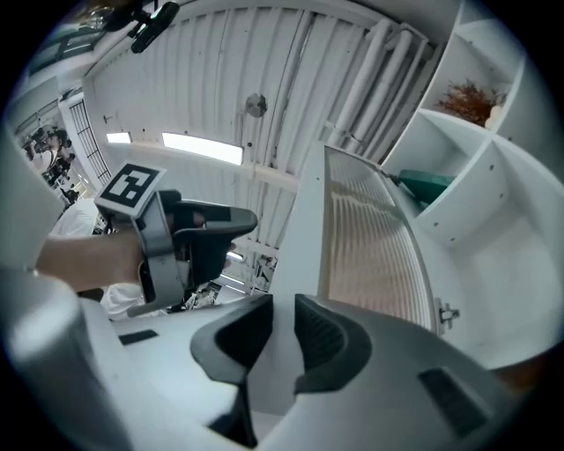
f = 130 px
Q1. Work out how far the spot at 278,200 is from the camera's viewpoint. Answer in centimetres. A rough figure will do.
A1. I'd estimate 206 cm.

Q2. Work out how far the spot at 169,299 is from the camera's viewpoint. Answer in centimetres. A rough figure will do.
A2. I'd estimate 9 cm.

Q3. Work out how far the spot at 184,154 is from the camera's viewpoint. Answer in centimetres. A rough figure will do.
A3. I'd estimate 148 cm.

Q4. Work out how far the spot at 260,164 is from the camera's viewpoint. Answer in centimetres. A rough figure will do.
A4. I'd estimate 162 cm.

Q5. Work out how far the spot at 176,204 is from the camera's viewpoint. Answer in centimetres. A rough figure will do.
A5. I'd estimate 12 cm.

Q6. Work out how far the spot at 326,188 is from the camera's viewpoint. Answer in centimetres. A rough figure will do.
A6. I'd estimate 23 cm.

